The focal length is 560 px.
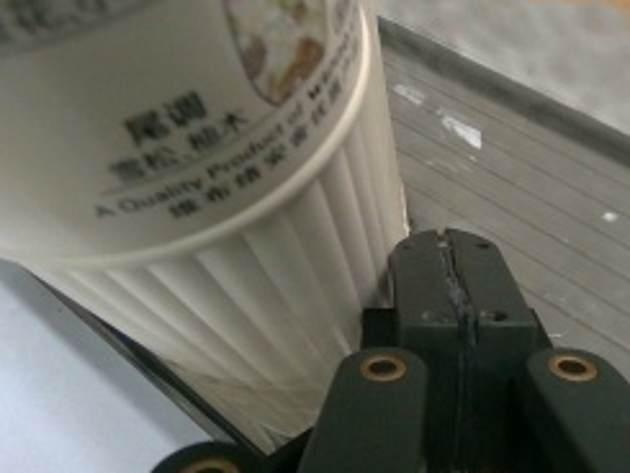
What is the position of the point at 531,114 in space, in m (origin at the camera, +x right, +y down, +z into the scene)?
(0.077, -0.044, 0.193)

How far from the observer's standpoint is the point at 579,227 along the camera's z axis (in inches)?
6.66

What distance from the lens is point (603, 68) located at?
17.0 centimetres

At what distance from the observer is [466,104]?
0.201m

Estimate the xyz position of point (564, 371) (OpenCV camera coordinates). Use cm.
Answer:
(3.1, 1.7, 6.6)

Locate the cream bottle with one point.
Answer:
(145,101)

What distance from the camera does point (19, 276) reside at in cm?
20.3

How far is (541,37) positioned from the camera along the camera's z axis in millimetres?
178

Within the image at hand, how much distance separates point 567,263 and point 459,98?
7.5 centimetres

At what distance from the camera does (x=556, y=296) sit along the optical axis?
0.160 m

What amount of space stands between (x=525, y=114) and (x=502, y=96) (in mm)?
12

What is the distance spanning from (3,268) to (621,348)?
0.202 m

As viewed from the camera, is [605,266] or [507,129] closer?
[605,266]

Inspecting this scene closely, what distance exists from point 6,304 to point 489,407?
0.176 m

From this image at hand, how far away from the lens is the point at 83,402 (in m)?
0.176

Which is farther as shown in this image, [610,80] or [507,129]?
[507,129]

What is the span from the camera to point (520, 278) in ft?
0.542

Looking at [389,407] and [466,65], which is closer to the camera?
[389,407]
